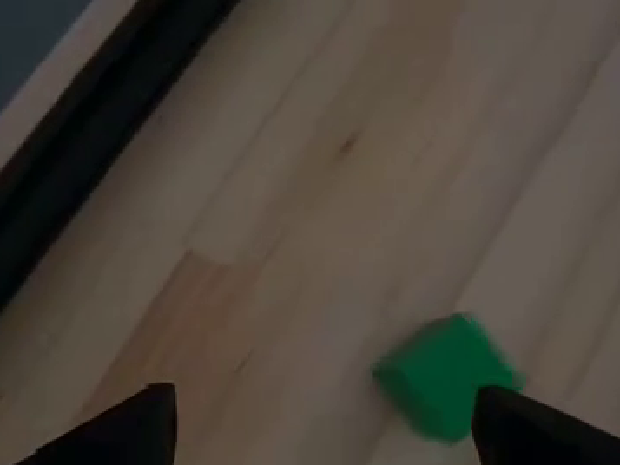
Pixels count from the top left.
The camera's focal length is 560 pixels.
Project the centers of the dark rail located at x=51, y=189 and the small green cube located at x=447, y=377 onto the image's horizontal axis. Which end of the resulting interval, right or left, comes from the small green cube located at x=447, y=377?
Right
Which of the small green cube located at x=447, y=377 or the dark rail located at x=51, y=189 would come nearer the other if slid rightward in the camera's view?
The dark rail
